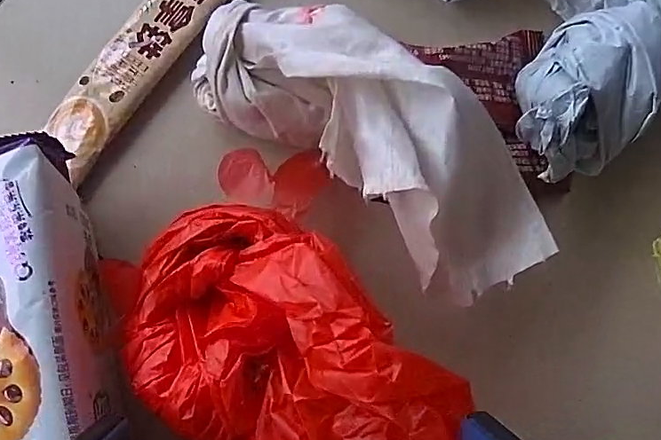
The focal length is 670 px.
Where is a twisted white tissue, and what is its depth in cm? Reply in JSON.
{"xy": [357, 110], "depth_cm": 16.3}
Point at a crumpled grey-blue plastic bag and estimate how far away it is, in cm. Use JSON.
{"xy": [650, 30], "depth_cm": 17.2}
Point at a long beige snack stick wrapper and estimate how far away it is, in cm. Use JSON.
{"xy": [171, 21], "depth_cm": 22.2}
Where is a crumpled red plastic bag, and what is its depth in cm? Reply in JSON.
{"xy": [295, 376], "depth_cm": 16.7}
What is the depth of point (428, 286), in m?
0.179
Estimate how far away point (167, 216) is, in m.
0.221
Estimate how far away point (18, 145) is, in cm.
18.3
